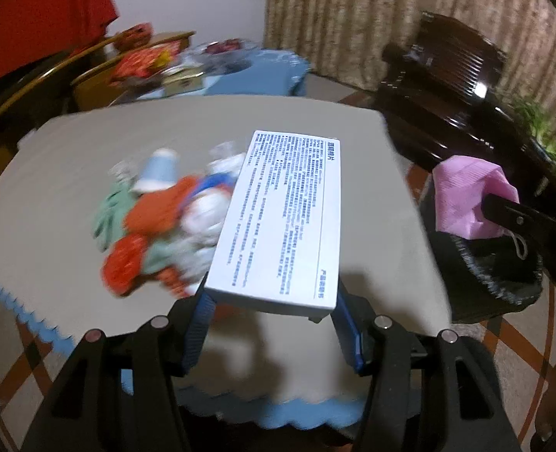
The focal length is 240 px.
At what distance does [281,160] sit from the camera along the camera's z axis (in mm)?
129

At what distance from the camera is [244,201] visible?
0.378 ft

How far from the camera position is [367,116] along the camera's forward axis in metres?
0.527

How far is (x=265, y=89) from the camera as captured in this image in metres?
0.586

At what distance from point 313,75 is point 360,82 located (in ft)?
1.581

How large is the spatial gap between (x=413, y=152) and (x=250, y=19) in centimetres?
204.3

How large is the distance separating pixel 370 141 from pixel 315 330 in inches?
15.49

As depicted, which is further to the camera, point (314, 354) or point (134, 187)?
point (134, 187)

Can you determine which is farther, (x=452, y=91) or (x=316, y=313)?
(x=452, y=91)

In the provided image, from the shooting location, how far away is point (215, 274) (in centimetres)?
9.6

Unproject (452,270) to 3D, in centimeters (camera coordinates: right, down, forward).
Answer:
(26.7, 7.1, 28.9)

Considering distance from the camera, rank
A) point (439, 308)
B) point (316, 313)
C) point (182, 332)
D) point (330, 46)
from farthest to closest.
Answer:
point (330, 46) → point (439, 308) → point (316, 313) → point (182, 332)

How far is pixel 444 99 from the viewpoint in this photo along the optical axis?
4.033 feet

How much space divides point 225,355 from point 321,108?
546mm

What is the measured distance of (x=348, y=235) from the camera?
1.031 feet

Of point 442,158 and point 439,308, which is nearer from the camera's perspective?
point 439,308

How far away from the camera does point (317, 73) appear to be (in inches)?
79.85

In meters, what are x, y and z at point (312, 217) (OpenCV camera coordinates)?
(0.016, -0.004, 0.111)

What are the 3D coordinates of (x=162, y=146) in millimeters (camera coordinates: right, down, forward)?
(-231, -158, 416)

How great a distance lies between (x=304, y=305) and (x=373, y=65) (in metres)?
2.325

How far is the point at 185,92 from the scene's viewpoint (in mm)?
563

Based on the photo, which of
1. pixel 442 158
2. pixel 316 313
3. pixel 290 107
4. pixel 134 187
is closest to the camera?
pixel 316 313

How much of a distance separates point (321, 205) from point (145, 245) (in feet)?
0.661
